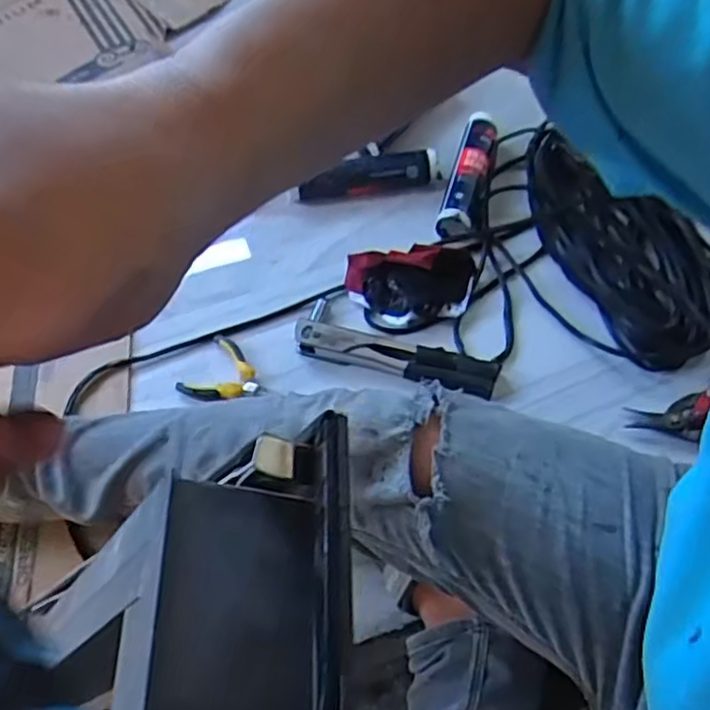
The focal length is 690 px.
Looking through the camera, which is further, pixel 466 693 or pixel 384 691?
pixel 384 691

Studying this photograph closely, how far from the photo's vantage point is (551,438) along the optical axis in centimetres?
56.1

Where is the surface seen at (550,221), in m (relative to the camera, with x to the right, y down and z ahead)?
(0.255, -0.174, 0.901)

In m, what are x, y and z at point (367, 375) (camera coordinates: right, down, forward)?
(0.014, 0.025, 0.814)

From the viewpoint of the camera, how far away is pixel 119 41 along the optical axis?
1.211 metres

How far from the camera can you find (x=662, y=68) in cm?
25.6

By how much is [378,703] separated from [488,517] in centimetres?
23.7

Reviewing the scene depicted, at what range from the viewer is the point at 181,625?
189 millimetres

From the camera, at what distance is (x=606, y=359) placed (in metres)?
0.818

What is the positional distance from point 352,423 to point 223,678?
1.129 ft

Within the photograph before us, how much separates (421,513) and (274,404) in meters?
0.164

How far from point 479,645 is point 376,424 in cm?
21.6

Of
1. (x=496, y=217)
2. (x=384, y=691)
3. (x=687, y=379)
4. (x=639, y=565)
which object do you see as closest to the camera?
(x=639, y=565)

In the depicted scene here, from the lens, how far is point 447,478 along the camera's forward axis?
20.23 inches

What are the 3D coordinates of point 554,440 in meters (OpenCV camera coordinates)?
(0.162, 0.070, 0.561)

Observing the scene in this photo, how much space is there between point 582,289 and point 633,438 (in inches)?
7.61

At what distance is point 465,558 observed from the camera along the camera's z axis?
52.2cm

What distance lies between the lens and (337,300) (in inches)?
34.73

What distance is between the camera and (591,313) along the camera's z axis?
0.831 m

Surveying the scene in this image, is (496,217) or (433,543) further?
(496,217)

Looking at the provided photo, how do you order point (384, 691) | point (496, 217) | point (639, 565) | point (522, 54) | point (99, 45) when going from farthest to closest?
1. point (99, 45)
2. point (496, 217)
3. point (384, 691)
4. point (639, 565)
5. point (522, 54)

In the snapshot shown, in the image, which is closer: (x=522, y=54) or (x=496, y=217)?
(x=522, y=54)

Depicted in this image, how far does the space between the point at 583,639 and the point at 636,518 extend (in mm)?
100
